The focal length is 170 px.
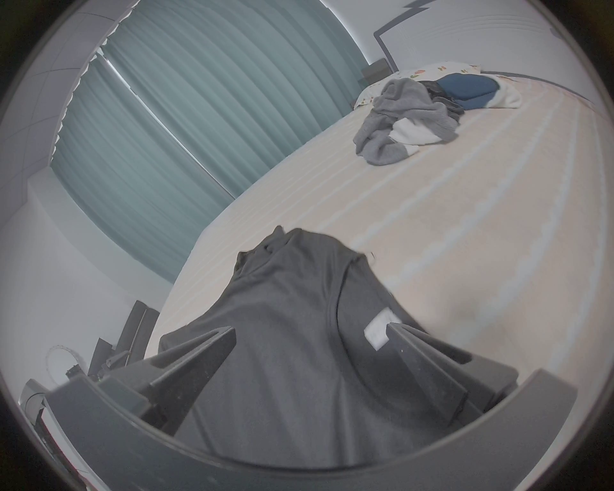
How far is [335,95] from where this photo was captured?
109.0 cm

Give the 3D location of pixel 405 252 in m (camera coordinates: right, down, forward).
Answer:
(0.105, 0.007, 0.162)

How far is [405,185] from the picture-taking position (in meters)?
0.219

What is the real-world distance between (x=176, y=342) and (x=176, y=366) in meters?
0.425

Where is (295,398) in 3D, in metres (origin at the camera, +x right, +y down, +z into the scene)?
(-0.011, 0.148, 0.125)

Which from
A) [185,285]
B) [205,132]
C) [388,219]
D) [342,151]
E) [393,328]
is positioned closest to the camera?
[393,328]

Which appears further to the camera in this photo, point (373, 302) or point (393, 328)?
point (373, 302)

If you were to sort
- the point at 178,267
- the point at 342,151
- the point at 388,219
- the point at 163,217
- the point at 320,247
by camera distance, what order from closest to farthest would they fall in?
the point at 388,219 → the point at 320,247 → the point at 342,151 → the point at 163,217 → the point at 178,267

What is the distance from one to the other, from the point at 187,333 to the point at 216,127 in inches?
56.89

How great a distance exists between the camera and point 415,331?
0.073m

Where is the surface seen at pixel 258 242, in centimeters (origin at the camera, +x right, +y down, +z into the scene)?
(-11.4, -0.7, 39.0)

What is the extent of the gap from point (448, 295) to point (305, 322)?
14.5cm

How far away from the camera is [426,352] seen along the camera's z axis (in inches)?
2.14

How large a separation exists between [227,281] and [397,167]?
0.429 m

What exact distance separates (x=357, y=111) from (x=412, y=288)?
1.189m

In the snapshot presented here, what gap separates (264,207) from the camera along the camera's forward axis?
21.78 inches

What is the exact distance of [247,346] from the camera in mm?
200

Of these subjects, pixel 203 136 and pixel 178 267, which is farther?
pixel 178 267

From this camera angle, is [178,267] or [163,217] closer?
[163,217]

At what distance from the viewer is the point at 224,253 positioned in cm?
50.0

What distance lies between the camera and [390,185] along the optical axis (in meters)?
0.240

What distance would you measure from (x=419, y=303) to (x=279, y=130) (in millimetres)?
1473

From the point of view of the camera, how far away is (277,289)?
0.238 m
